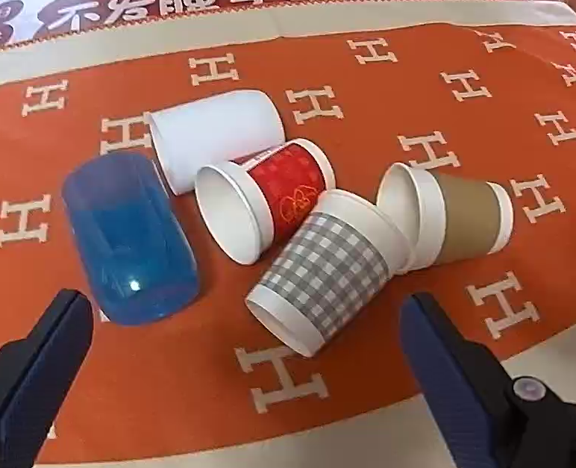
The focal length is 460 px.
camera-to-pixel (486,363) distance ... 92 millimeters
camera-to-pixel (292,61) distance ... 453 millimeters
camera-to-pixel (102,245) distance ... 268 millimeters
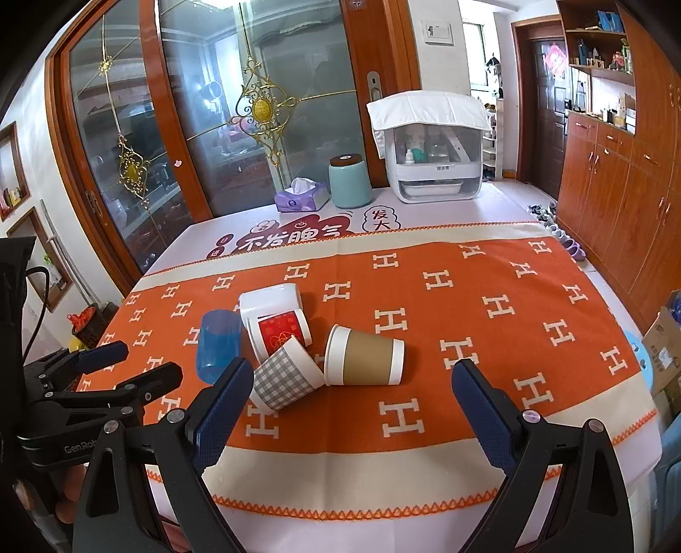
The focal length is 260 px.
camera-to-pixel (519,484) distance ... 44 millimeters
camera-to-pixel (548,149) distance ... 2067 millimeters
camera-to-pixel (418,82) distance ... 570 millimeters
